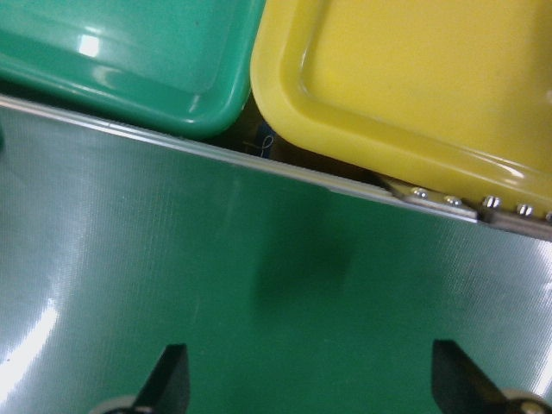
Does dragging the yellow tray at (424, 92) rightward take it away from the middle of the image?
Yes.

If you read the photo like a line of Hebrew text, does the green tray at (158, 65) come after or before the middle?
After.

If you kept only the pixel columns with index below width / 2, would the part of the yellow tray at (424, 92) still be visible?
No.

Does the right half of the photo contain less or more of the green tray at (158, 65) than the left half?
Less.

